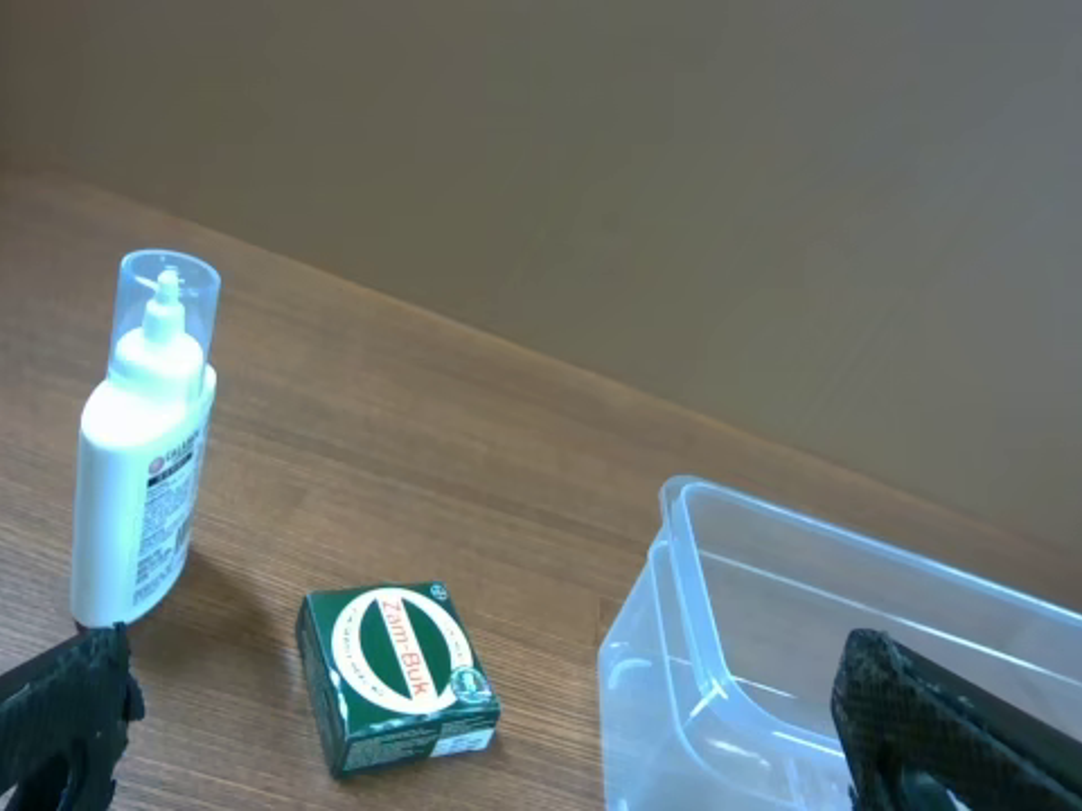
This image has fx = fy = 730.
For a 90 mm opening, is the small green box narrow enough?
yes

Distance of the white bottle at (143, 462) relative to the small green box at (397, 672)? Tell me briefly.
Around 116 mm, point to point.

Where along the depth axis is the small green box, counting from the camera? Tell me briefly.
The depth is 267 mm.

